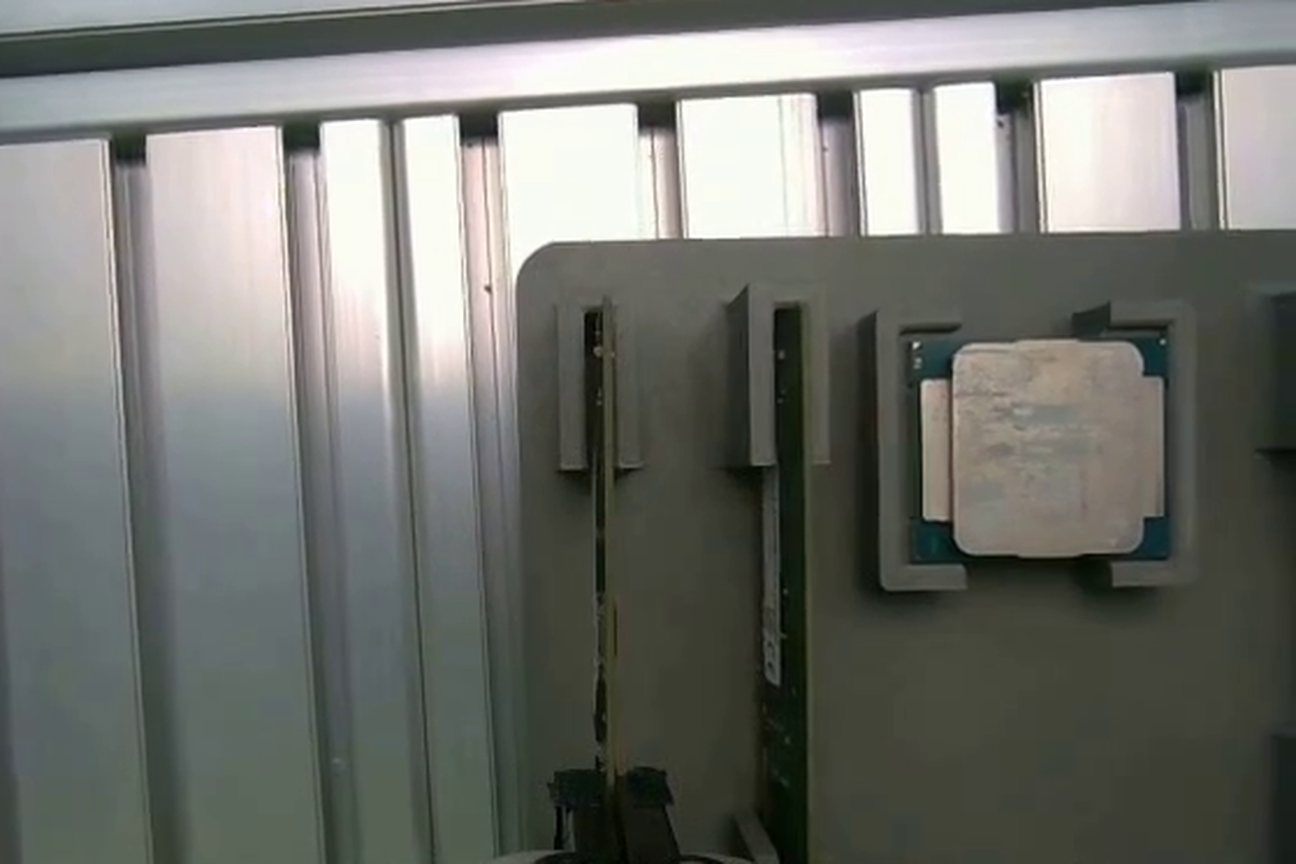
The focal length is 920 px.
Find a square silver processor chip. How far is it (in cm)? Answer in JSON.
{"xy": [1042, 445], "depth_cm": 18.0}
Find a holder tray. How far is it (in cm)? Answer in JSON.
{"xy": [972, 709], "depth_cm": 19.5}
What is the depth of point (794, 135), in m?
0.203
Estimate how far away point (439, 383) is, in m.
0.206
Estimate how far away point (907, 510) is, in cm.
18.5
